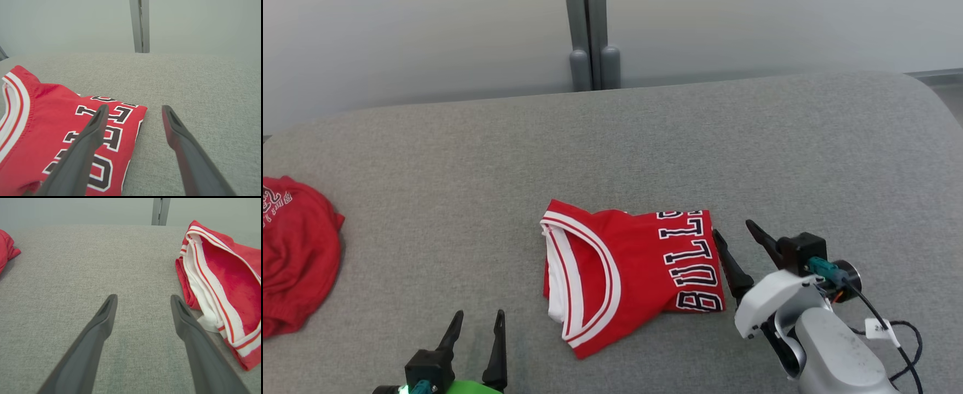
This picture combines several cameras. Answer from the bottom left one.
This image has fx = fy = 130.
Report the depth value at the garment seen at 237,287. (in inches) I'd estimate 6.1 inches.
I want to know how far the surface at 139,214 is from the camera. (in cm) I'd estimate 60.8 centimeters.
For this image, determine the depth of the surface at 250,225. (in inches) About 25.7 inches.
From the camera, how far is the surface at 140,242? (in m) It's about 0.273 meters away.
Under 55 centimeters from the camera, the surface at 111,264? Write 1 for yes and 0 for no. 1
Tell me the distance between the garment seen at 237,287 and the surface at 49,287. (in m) Estimated: 0.249 meters.
